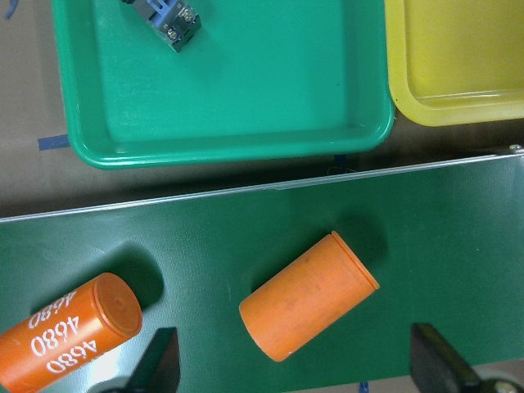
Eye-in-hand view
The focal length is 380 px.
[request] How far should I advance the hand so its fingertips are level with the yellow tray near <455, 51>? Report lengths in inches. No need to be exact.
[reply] Along the tool axis, the yellow tray near <455, 51> sits beyond the tool tip by 7 inches.
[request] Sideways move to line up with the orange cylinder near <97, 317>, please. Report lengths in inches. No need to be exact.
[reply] The lateral move that lines the hand up with the orange cylinder near <97, 317> is 4 inches to the left.
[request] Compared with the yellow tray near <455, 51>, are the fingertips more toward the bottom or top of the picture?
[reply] The fingertips are closer to the bottom edge than the yellow tray near <455, 51>.
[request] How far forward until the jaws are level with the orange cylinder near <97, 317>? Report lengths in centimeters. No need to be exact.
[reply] Along the tool axis, the orange cylinder near <97, 317> sits beyond the tool tip by 7 centimeters.
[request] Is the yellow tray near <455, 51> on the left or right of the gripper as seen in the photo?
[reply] The lateral correction needed for the yellow tray near <455, 51> is to the right.
